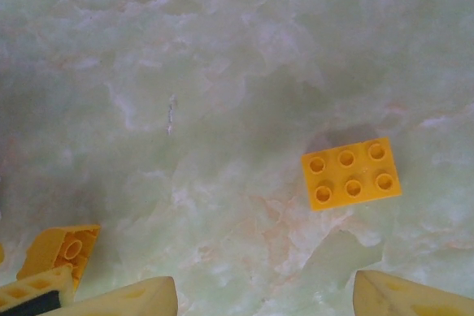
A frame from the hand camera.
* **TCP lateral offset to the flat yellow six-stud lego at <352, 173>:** 0.048 meters right
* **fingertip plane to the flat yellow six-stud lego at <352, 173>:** 0.082 meters
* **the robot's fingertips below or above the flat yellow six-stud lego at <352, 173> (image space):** below
